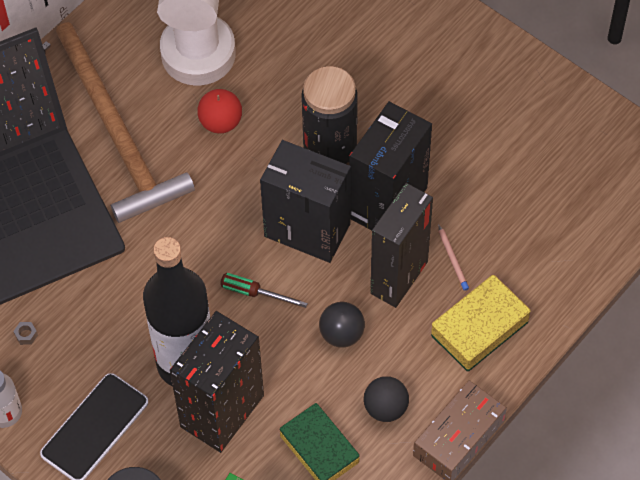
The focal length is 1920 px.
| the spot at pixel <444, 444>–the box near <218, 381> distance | 1 ft |
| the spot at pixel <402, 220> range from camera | 8 ft |
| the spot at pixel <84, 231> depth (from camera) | 8 ft |
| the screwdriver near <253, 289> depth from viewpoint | 8 ft |
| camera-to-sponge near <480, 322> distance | 8 ft |
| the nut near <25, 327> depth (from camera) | 8 ft |
